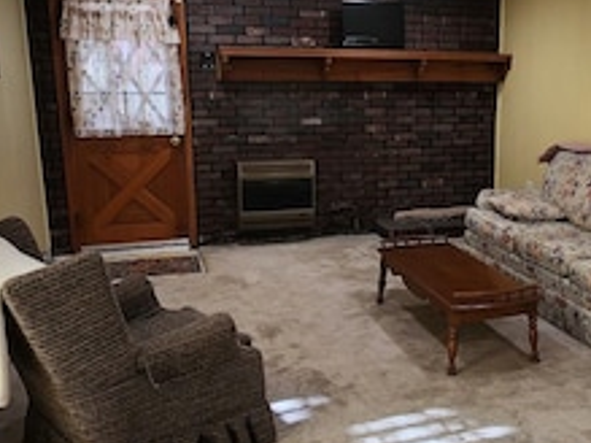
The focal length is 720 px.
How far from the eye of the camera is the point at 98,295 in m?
2.51

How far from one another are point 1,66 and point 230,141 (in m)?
2.01

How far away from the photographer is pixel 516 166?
6.33 m

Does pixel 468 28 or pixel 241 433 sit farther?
pixel 468 28

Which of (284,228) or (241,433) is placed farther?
(284,228)

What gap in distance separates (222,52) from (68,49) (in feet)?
3.74

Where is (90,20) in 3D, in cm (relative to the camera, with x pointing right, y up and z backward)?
(-150, 152, -578)

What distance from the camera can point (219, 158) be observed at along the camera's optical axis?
6168 millimetres

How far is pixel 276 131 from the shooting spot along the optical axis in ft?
20.4

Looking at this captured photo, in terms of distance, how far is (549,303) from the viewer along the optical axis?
4.05m

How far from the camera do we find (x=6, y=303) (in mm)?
2405

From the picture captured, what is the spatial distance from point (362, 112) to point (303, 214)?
1.05 meters

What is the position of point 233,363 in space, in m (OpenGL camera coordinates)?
(-0.21, -0.54, -2.77)

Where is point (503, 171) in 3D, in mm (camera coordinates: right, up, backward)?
(2013, 474, -6626)

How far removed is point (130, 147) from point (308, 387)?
3317mm

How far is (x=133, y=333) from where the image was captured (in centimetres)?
300

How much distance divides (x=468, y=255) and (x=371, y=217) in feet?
7.94

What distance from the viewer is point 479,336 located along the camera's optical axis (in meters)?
3.90

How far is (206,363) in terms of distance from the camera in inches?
105

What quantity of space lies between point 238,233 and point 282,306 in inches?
71.4
